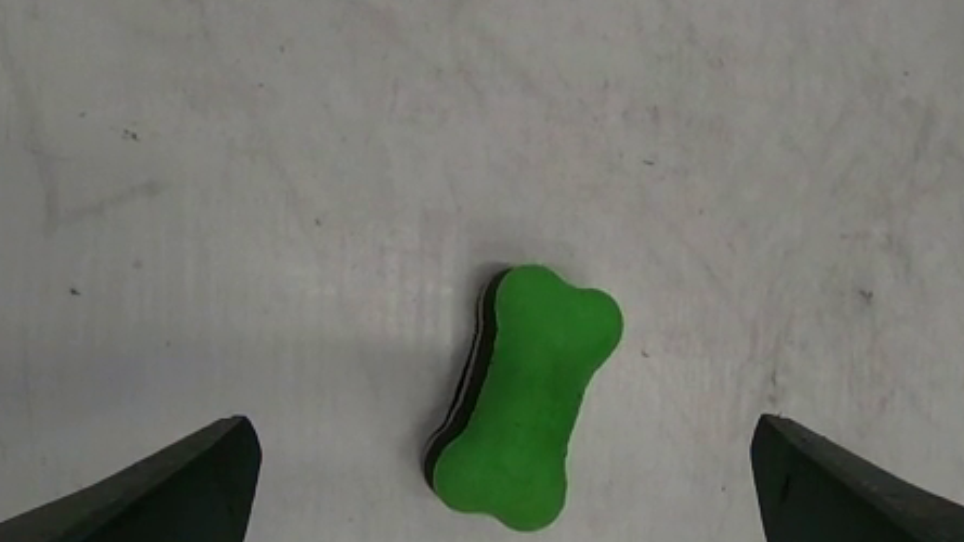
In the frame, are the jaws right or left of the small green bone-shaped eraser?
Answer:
left
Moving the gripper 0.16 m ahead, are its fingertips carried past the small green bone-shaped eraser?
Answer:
yes
